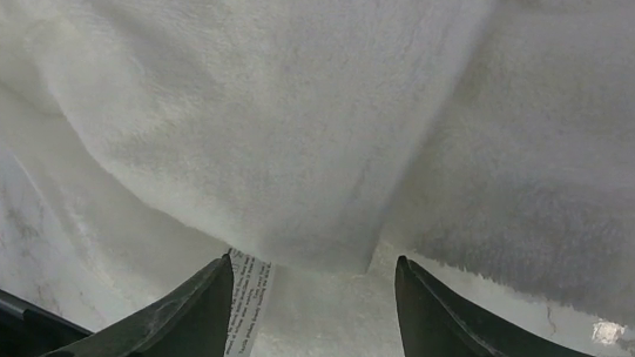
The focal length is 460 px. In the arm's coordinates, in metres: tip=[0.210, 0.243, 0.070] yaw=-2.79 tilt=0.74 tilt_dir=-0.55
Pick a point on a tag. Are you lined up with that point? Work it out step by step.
Tag: pixel (254, 275)
Where the gripper would land if lowered vertically: (333, 255)
Gap right in the image ≈ -0.034 m
Gap up in the image ≈ -0.015 m
Image right, in the arm's axes = (cos(yaw), sin(yaw)) = (cos(-2.79), sin(-2.79)) = (-0.939, -0.344)
Image up, in the arm's axes = (-sin(yaw), cos(yaw)) = (0.344, -0.939)
Move = gap right × image right + gap up × image up = -0.034 × (-0.939, -0.344) + (-0.015) × (0.344, -0.939) = (0.027, 0.026) m
New position = tip + move = (0.210, 0.243) + (0.027, 0.026) = (0.237, 0.269) m
Distance to move = √(0.027² + 0.026²) = 0.037 m
Lined up (within 0.02 m)? 0.037 ≥ 0.02, so no
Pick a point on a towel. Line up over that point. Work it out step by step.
Towel: pixel (305, 96)
Where the gripper would land if lowered vertically: (333, 255)
Gap right in the image ≈ -0.018 m
Gap up in the image ≈ 0.053 m
Image right, in the arm's axes = (cos(yaw), sin(yaw)) = (cos(-2.79), sin(-2.79)) = (-0.939, -0.344)
Image up, in the arm's axes = (-sin(yaw), cos(yaw)) = (0.344, -0.939)
Move = gap right × image right + gap up × image up = -0.018 × (-0.939, -0.344) + 0.053 × (0.344, -0.939) = (0.035, -0.044) m
New position = tip + move = (0.210, 0.243) + (0.035, -0.044) = (0.245, 0.199) m
Distance to move = √(0.035² + (-0.044)²) = 0.056 m
Lined up before the move (within 0.02 m)? 0.056 ≥ 0.02, so no
